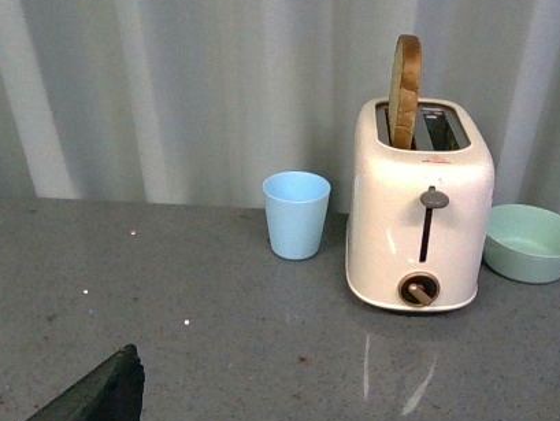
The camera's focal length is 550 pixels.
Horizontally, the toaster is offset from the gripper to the right.
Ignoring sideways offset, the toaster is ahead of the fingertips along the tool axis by 14.3 inches.
